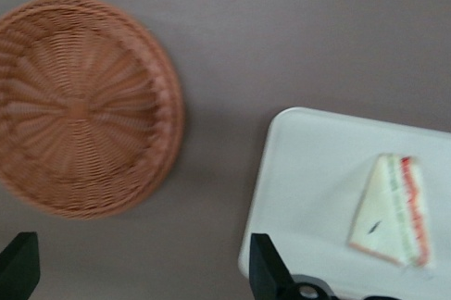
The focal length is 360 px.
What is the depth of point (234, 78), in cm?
48.4
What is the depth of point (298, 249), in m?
0.52
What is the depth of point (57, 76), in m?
0.50
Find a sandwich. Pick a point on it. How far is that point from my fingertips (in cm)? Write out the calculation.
Where the fingertips would meet: pixel (147, 238), depth ~ 16.3 cm
Sandwich: pixel (394, 211), depth ~ 47.0 cm
Ahead = object depth - fingertip depth = 47.0 - 16.3 = 30.7 cm
Right of the fingertips ~ 30.2 cm
Down from the fingertips ~ 6.4 cm
Straight-line distance = sqrt(ahead**2 + right**2 + down**2) = sqrt(30.7**2 + 30.2**2 + 6.4**2) = 43.5 cm
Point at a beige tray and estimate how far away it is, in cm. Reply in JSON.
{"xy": [310, 174], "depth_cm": 49.9}
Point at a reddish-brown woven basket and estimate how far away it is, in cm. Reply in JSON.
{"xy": [74, 105], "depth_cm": 50.4}
